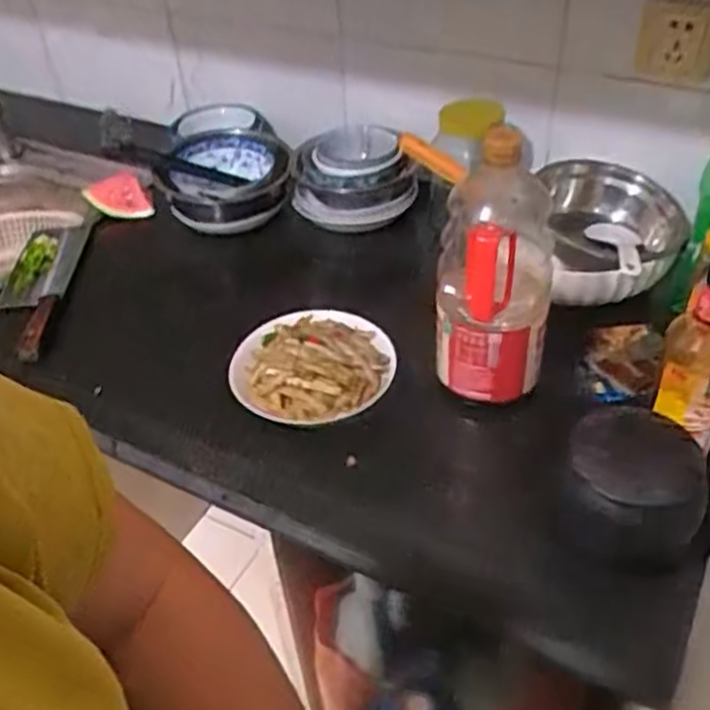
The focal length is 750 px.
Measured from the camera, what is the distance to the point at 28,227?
1406mm

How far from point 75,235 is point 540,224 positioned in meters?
0.799

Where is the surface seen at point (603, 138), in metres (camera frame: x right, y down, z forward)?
(0.311, -0.272, 0.946)

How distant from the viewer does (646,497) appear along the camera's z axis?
1.926 feet

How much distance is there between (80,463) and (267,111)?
117.2 cm

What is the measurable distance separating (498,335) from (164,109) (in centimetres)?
100.0

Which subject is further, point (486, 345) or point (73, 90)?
point (73, 90)

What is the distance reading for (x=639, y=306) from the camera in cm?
86.7

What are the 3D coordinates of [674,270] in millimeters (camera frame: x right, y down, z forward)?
(349, -92, 821)

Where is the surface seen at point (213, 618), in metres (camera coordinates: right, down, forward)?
(-0.073, 0.136, 0.385)

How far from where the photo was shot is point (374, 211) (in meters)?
1.027

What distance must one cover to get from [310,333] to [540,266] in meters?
0.271

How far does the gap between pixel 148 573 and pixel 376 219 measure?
724 millimetres

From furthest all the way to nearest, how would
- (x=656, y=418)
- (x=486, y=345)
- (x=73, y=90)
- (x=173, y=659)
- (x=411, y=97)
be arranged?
1. (x=73, y=90)
2. (x=411, y=97)
3. (x=486, y=345)
4. (x=656, y=418)
5. (x=173, y=659)

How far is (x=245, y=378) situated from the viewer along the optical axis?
85.5 centimetres

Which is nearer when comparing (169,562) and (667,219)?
(169,562)

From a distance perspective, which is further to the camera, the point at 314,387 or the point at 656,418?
the point at 314,387

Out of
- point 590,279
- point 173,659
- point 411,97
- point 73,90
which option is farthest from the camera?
point 73,90

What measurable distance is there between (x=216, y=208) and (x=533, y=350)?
1.913ft

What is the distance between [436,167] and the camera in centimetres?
104.6

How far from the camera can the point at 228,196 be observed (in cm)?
117.0

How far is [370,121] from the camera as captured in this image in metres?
1.177

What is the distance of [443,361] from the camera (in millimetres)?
799
